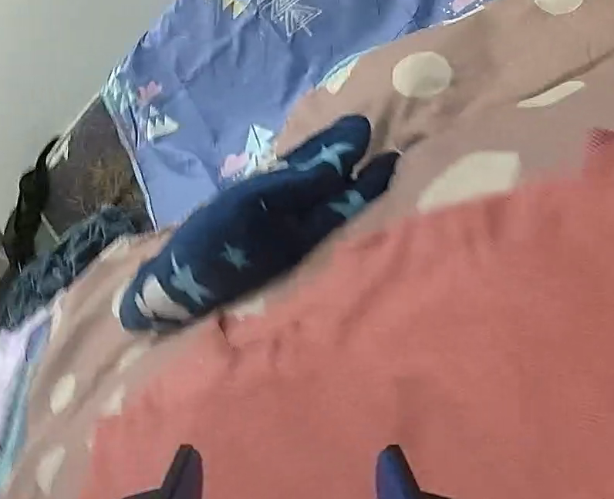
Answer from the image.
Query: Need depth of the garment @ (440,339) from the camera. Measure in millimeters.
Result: 193 millimeters
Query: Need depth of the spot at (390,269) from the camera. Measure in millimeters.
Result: 245 millimeters
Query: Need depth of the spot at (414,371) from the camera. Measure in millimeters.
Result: 192 millimeters
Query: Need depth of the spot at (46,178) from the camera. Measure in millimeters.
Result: 1293 millimeters
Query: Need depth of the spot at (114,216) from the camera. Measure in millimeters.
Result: 1171 millimeters
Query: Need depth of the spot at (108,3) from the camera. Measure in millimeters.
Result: 1111 millimeters
